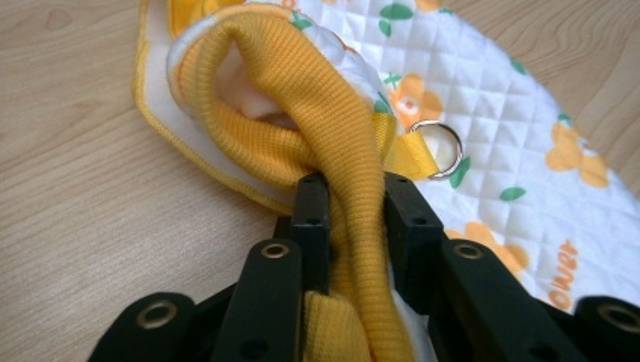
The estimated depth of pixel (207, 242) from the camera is 0.120 metres.
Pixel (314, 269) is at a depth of 0.073 metres.
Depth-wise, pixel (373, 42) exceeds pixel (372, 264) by 0.063 metres.
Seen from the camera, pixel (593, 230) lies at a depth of 0.109 metres.
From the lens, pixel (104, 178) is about 0.125 metres away.
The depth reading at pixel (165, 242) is 0.118 metres.
